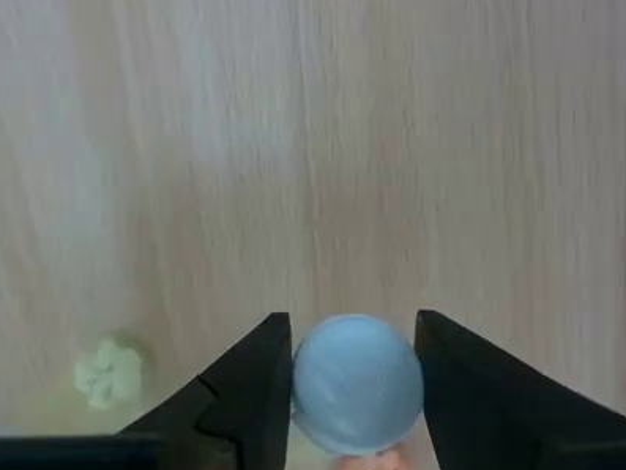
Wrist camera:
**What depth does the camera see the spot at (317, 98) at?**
13.7 cm

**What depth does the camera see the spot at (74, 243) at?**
14.7 cm

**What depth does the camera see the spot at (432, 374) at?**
9.2 cm

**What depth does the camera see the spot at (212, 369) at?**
7.7 cm

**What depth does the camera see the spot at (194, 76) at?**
13.6 cm

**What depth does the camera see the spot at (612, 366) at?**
20.0 cm

